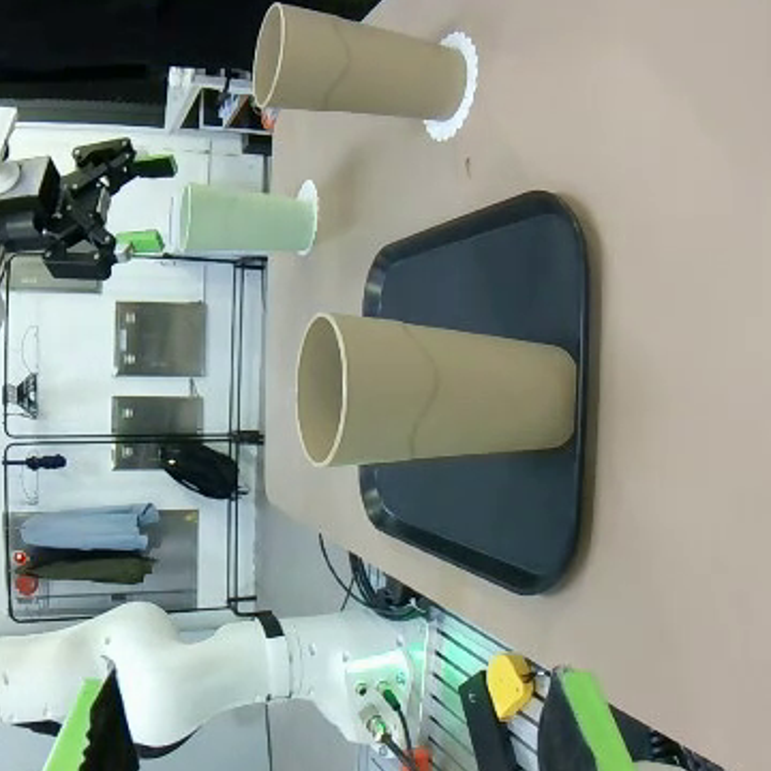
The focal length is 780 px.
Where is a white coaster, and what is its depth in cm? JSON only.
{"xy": [442, 127], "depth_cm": 60.1}
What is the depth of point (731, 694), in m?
0.337
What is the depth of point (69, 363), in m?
3.937
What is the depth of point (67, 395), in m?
3.951
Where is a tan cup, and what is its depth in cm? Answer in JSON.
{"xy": [390, 390], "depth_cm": 39.7}
